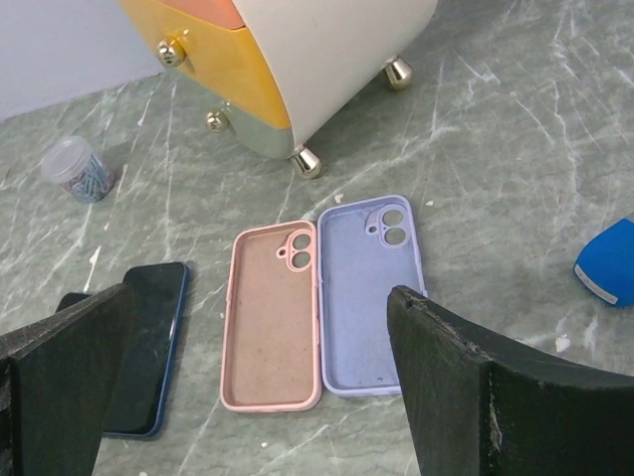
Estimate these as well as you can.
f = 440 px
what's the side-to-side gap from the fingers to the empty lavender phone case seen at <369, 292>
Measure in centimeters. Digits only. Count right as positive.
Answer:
7
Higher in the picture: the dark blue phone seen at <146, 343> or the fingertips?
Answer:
the fingertips
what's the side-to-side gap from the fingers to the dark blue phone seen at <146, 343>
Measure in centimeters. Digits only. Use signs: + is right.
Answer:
-11
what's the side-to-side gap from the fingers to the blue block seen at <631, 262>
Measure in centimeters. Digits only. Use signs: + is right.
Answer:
22
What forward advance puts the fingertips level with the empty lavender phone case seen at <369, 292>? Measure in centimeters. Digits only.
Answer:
10
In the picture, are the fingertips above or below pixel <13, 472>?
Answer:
above
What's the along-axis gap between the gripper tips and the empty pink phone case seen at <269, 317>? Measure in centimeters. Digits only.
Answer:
9
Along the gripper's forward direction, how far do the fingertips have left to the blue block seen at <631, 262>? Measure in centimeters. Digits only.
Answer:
7
